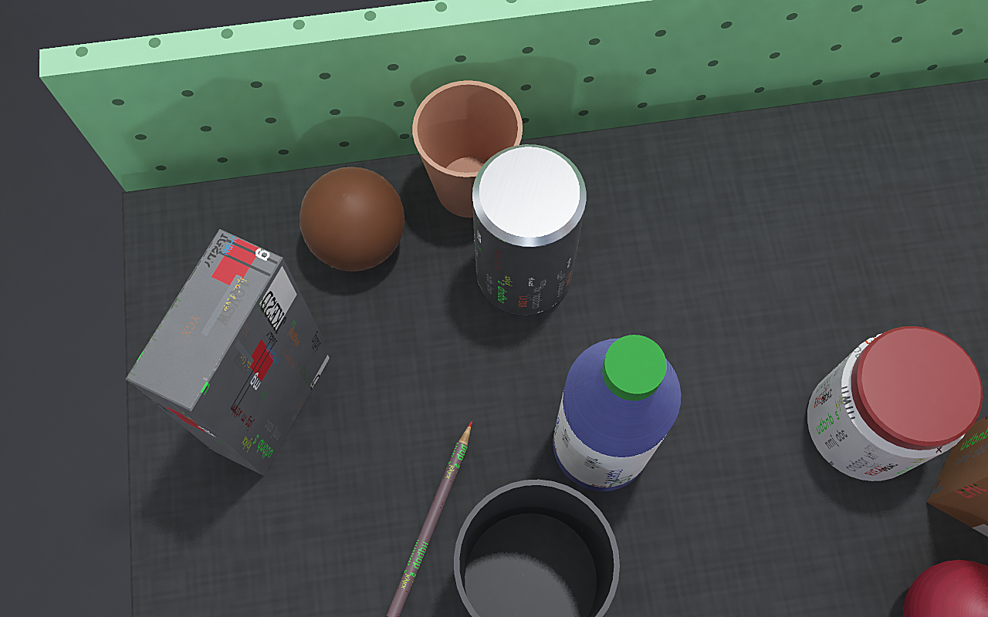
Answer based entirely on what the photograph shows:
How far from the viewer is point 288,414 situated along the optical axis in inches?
25.30

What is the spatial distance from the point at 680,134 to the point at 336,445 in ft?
1.08

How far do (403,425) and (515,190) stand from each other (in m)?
0.18

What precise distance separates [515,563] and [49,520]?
1.16 metres

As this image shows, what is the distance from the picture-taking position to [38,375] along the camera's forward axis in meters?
1.62

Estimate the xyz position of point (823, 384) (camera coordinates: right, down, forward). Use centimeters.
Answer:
(20.7, 4.8, 63.5)

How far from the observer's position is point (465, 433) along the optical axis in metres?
0.65

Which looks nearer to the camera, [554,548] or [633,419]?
[633,419]

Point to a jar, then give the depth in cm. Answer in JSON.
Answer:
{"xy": [894, 403], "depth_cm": 56.7}

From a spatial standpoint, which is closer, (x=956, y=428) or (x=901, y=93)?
(x=956, y=428)

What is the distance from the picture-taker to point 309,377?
0.65 meters

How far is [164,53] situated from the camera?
627mm

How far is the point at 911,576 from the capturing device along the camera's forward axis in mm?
627

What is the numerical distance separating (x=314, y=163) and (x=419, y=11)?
17.6 cm

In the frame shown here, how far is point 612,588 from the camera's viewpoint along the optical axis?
0.53 meters

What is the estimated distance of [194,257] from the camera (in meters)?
0.70

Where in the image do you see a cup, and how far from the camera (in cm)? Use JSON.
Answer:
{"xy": [463, 137], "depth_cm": 70.4}

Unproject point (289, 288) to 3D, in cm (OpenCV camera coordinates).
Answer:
(-11.1, -1.1, 55.0)

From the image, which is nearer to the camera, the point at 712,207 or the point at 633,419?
the point at 633,419
